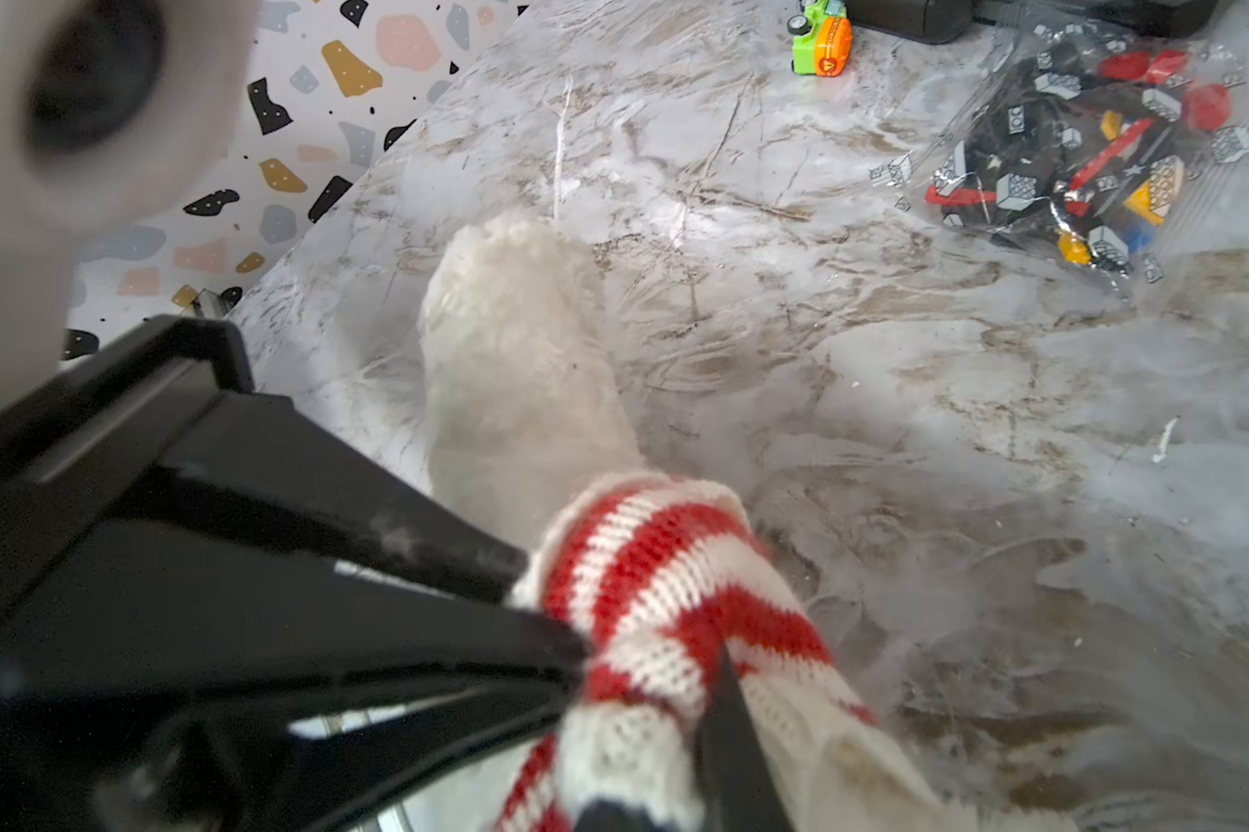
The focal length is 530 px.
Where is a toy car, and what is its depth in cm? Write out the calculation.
Location: (820, 29)
Endpoints: (792, 36), (851, 28)
Size in pixels = √((851 - 792)² + (36 - 28)²) = 60 px
Actual size ≈ 3.6 cm
Distance from the camera = focal length × actual size / size in pixels = 530 × 3.6 / 60 = 31.8 cm
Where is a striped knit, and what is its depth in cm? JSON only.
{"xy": [649, 567], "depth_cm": 8.7}
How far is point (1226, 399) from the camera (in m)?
0.191
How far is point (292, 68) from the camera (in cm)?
50.6
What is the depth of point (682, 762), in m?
0.066
